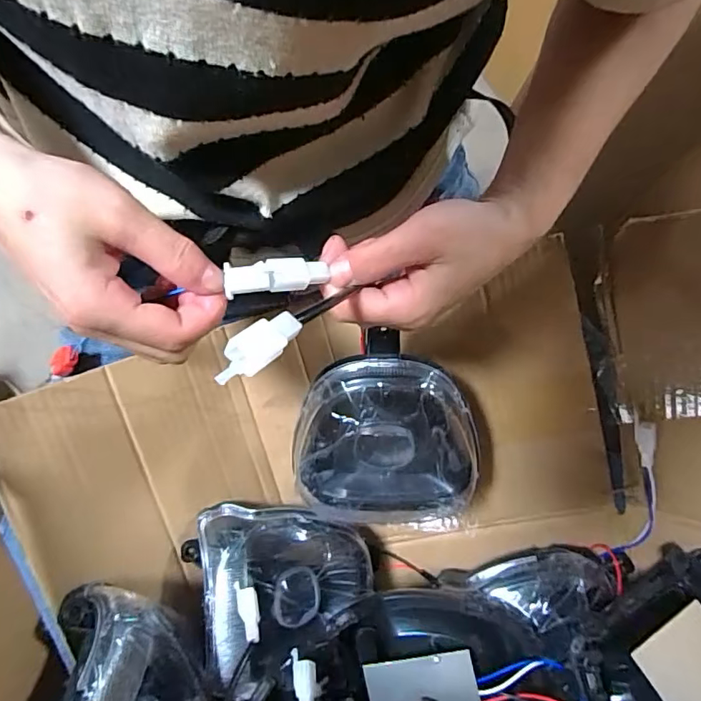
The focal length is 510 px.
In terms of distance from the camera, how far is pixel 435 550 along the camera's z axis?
1.394 feet

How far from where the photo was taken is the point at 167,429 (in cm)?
36.4

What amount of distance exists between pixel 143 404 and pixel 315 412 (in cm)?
12.5

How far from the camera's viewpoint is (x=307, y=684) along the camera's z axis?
30.2 centimetres

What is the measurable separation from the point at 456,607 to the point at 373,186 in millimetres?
306

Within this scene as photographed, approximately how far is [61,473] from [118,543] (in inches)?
2.43

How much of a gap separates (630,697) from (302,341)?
0.320 meters

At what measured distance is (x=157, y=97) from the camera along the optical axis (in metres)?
0.193

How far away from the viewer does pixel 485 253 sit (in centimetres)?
24.1

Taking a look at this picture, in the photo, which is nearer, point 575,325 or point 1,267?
point 575,325

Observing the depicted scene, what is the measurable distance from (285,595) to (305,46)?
13.51 inches

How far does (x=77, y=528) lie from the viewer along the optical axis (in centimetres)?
32.7

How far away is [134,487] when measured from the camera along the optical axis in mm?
351

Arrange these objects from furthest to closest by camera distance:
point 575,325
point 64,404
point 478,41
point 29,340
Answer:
point 29,340 > point 575,325 > point 64,404 > point 478,41

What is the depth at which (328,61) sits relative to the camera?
188 millimetres

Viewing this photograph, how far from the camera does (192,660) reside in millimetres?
335

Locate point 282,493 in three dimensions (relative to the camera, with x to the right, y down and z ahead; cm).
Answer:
(-5.5, 11.7, 41.4)

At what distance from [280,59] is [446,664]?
34.7cm

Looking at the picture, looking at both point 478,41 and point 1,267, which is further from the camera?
point 1,267

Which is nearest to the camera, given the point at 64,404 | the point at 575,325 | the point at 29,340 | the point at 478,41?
the point at 478,41

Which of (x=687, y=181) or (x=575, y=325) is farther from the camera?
(x=687, y=181)

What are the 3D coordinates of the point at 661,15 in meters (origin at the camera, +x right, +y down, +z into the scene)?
(0.151, -0.163, 0.249)

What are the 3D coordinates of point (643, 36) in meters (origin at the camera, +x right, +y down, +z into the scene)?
(0.142, -0.152, 0.249)
